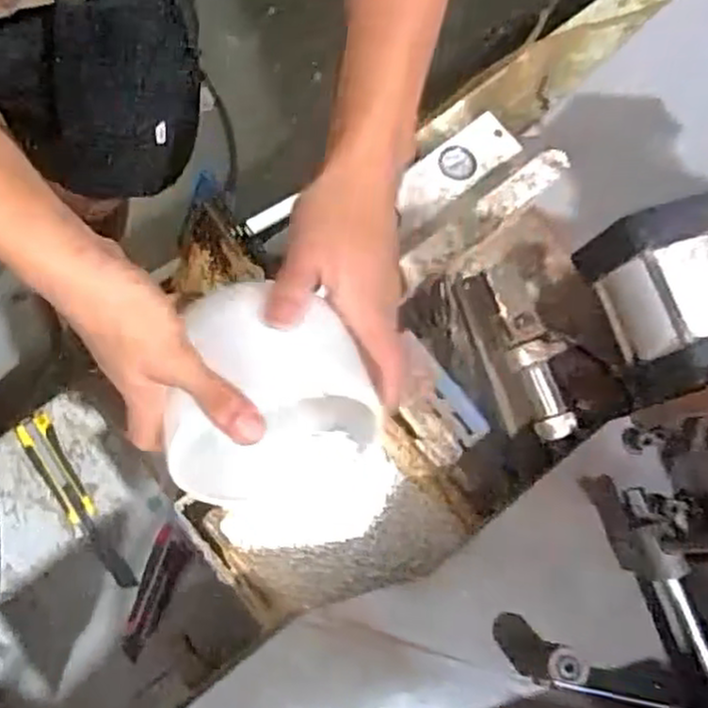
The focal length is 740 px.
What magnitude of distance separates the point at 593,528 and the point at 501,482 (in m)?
0.079

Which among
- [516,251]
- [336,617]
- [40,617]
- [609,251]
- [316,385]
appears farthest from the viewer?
[516,251]

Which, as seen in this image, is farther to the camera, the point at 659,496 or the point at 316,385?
the point at 659,496

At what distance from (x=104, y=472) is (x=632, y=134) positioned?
0.634 meters

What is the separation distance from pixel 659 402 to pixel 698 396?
26 mm

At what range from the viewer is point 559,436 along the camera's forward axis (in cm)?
59.1

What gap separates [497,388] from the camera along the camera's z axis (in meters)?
0.629

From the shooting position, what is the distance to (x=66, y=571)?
74.3cm

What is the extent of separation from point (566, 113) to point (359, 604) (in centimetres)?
60.1

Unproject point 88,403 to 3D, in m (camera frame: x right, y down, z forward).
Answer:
(-0.303, 0.058, 0.793)

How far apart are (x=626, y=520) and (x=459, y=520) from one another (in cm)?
11.8

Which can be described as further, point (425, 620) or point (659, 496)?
point (659, 496)

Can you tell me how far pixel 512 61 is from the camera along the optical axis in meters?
1.078

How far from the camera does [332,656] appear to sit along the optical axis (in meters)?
0.492

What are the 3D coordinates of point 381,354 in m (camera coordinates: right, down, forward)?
(0.012, 0.002, 0.486)

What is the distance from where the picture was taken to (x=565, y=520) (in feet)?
1.800

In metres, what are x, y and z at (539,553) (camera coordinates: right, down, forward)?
(0.118, 0.137, 0.539)

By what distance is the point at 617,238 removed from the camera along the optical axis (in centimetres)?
56.3

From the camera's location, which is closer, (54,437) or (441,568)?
(441,568)

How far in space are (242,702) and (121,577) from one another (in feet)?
1.115

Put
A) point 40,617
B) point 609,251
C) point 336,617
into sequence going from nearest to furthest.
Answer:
1. point 336,617
2. point 609,251
3. point 40,617

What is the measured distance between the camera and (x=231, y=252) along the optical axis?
2.304 ft

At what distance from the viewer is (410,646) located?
501 mm
